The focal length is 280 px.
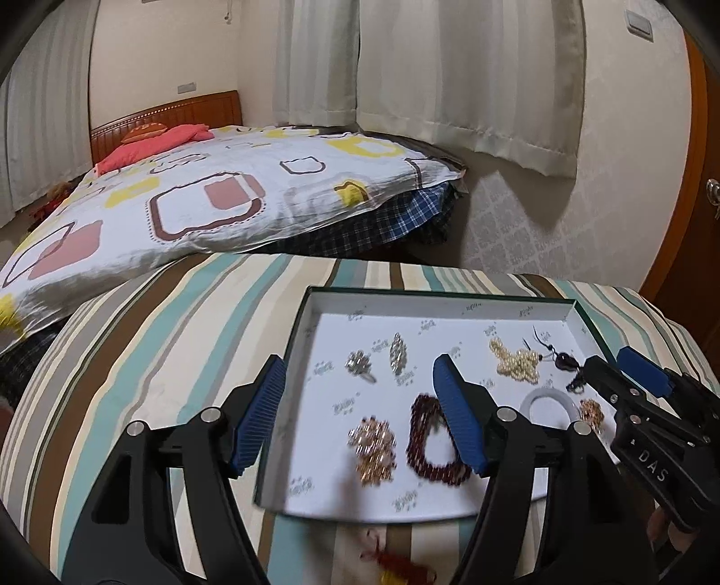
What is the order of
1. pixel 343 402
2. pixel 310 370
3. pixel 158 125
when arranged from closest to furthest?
1. pixel 343 402
2. pixel 310 370
3. pixel 158 125

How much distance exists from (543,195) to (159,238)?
3.267 feet

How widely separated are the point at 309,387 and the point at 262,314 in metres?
0.110

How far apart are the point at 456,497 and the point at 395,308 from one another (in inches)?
7.69

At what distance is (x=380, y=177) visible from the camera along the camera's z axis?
0.688 meters

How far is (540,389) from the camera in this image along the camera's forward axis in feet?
0.713

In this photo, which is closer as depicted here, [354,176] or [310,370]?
[310,370]

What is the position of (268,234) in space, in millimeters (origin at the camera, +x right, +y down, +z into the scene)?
(-183, -114, 529)

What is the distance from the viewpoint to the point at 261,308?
30.2 centimetres

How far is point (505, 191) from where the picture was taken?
30.71 inches

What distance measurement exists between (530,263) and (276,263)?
82.1 cm

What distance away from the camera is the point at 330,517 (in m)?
0.138

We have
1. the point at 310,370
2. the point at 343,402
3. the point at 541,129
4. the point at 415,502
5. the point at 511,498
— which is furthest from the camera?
the point at 541,129

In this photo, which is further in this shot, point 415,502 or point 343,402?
point 343,402

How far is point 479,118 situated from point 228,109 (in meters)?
2.241

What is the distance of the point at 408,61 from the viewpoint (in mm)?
685

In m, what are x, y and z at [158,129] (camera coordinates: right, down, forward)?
(-1.447, -1.159, 1.338)

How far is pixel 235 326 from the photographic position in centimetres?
27.7

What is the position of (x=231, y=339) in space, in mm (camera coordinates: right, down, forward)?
(-132, 50, 261)

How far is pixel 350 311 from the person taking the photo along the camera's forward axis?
29.6 cm

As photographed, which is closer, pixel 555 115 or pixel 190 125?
pixel 555 115

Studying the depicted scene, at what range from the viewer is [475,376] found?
237mm

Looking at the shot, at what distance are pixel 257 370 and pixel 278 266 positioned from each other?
0.196 meters
